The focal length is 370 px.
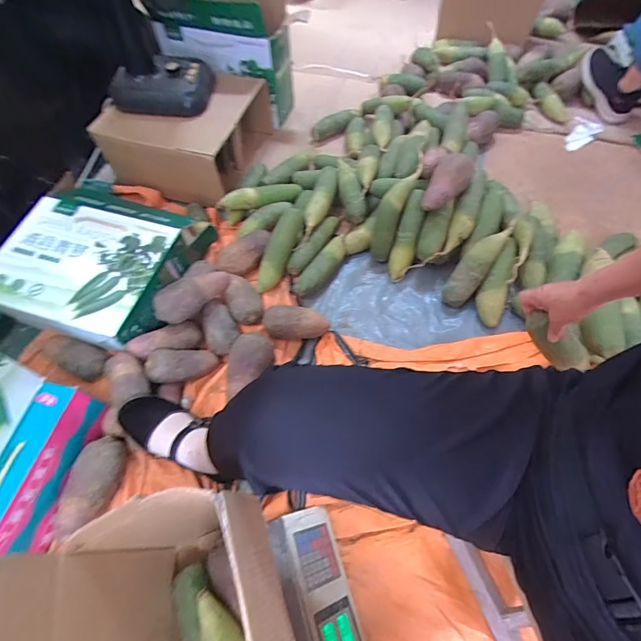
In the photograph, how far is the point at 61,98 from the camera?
0.96 m

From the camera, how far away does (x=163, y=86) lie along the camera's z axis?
0.95m

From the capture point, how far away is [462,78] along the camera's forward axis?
1.23 m

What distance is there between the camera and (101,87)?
98.5 centimetres

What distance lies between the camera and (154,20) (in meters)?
1.04

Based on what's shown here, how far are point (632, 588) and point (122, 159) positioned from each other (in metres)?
1.20

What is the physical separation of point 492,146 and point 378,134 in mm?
374

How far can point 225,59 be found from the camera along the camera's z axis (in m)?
1.04

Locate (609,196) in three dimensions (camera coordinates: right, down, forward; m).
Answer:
(0.812, -0.348, 1.031)

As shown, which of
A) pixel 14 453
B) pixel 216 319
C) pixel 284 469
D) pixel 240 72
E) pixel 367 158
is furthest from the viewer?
pixel 240 72

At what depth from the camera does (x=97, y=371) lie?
745 millimetres

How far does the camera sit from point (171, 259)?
2.676ft

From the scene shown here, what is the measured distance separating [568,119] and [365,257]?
875 mm

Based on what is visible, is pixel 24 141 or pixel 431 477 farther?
pixel 24 141

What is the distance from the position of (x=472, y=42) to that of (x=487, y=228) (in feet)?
3.43

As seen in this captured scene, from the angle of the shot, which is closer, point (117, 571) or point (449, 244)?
point (117, 571)

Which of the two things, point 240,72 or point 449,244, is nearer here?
point 449,244

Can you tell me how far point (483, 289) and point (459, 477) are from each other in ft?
1.88

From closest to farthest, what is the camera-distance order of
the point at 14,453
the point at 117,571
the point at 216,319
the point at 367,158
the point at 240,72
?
the point at 117,571 → the point at 14,453 → the point at 216,319 → the point at 367,158 → the point at 240,72

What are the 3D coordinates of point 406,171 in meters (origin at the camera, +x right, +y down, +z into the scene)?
(0.221, -0.383, 0.943)

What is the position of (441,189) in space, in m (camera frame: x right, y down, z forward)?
(0.267, -0.287, 0.805)

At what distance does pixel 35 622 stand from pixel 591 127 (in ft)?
5.26

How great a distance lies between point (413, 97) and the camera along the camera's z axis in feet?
3.68
